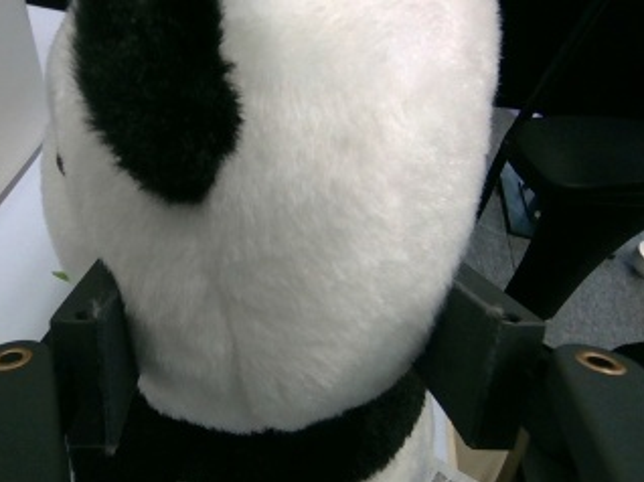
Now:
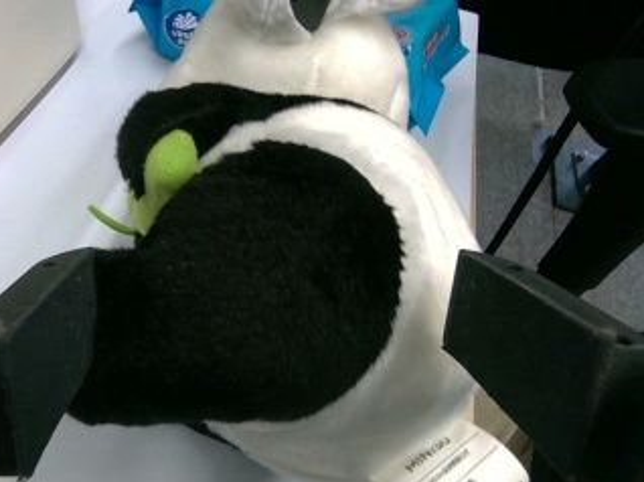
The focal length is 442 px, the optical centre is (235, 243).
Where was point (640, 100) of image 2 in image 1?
[565, 154]
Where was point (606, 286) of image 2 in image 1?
[565, 306]
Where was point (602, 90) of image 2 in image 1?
[532, 146]
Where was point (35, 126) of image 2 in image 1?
[8, 214]
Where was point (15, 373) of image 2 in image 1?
on the gripper
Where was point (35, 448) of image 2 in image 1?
on the gripper
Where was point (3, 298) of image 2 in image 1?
on the gripper
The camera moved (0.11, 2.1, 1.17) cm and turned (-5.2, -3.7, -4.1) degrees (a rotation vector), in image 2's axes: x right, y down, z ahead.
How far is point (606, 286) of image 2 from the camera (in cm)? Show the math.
In image 1: (565, 306)
Lens distortion: small
With the camera's turn undone = (565, 306) rotated by (5.2, 3.7, 4.1) degrees = (603, 293)
Disparity in y = 293 - 286 = 7 px, too small to triangulate
Estimated depth ≈ 109.7 cm
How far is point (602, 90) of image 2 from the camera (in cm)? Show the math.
In image 1: (532, 146)
Lens distortion: small
With the camera's turn undone = (532, 146) rotated by (5.2, 3.7, 4.1) degrees = (591, 122)
Disparity in y = 122 - 90 = 32 px
Pixels from centre = 122 - 243 = -121 px
Depth = (focal length × move down - pixels from centre × move ahead) / disparity = (442 × 2.1 - (-121) × 1.17) / 32 = (928.2 - (-141.57)) / 32 = 1069.77 / 32 = 33.4 cm
